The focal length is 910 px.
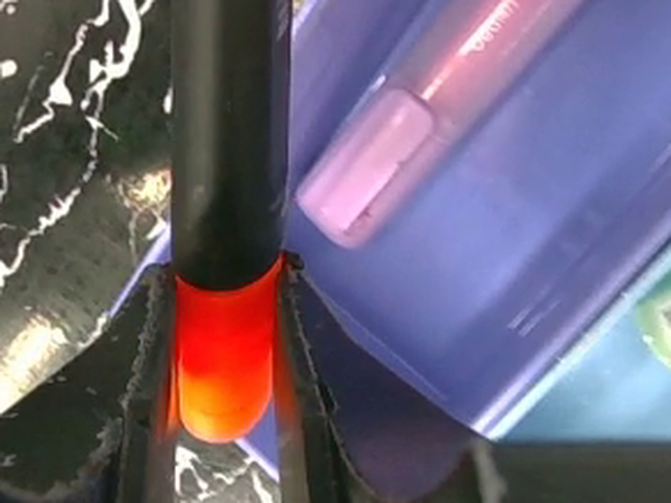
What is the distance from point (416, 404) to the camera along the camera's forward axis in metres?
0.093

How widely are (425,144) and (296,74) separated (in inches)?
1.92

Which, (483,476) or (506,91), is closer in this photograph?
(483,476)

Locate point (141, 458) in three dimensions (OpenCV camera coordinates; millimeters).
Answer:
(-16, 17, 76)

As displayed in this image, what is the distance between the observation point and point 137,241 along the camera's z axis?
0.908 ft

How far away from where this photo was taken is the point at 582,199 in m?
0.224

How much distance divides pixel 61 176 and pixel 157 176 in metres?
0.036

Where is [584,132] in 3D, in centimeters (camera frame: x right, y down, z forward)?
(5.8, -2.9, 21.9)

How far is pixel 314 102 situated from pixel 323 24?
0.106 ft

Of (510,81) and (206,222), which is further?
(510,81)

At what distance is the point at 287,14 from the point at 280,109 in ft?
0.042

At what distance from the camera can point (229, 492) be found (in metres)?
0.293

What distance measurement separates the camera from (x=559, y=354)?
0.172 m

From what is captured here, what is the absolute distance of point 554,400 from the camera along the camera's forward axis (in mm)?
243

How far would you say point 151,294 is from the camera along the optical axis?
12.9 cm

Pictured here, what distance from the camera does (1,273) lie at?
0.983 ft

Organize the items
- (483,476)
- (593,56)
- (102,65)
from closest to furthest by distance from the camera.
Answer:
(483,476) < (593,56) < (102,65)

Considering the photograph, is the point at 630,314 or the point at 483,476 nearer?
the point at 483,476

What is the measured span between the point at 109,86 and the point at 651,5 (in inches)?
5.92

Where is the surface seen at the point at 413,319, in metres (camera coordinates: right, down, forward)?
(0.020, 0.018, 0.249)

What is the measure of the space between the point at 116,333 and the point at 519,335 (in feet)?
0.480

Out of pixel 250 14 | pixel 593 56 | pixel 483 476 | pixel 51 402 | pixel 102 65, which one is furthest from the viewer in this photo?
pixel 102 65

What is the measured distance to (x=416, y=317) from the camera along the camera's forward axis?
24.9 cm
